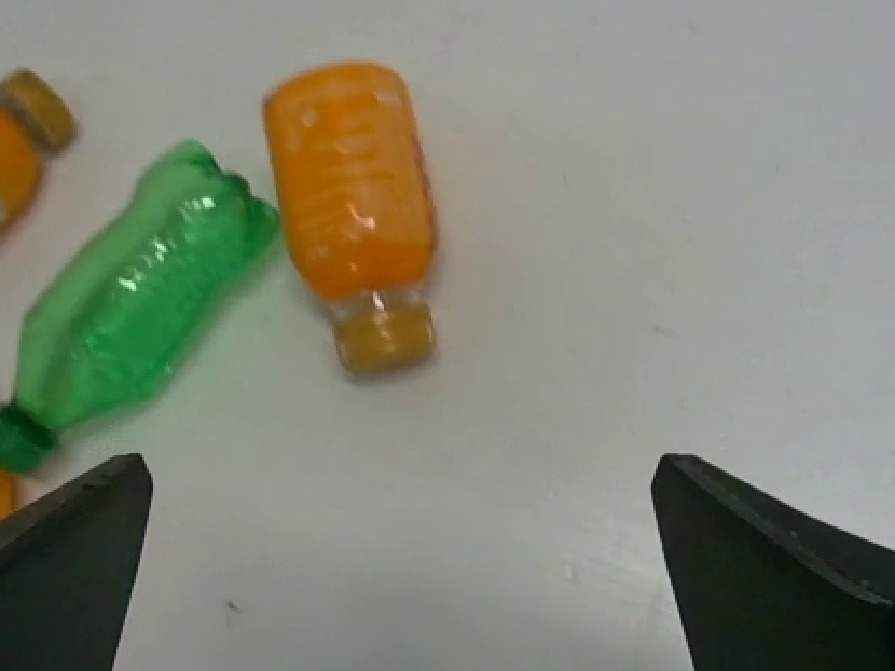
Question: From the viewpoint of someone looking back toward the camera, is the green plastic bottle near 113,324 right of the orange bottle near 339,121?
Answer: yes

Question: To shrink the gap between the orange bottle near 339,121 and the green plastic bottle near 113,324, which way in the picture should the orange bottle near 339,121 be slid, left or right?
Answer: left

Question: If the orange bottle near 339,121 were used as a stand-in for the size of the yellow cap near 391,337, would that underestimate or overestimate the size of the yellow cap near 391,337?
Answer: overestimate

Question: Would making a life-size cutout of the green plastic bottle near 113,324 as large as the yellow cap near 391,337 really is require scaling it down?
Answer: yes

Question: If you slide a card upward over the picture from the bottom, which of the orange bottle near 339,121 or the yellow cap near 391,337 disappears later?
Answer: the orange bottle

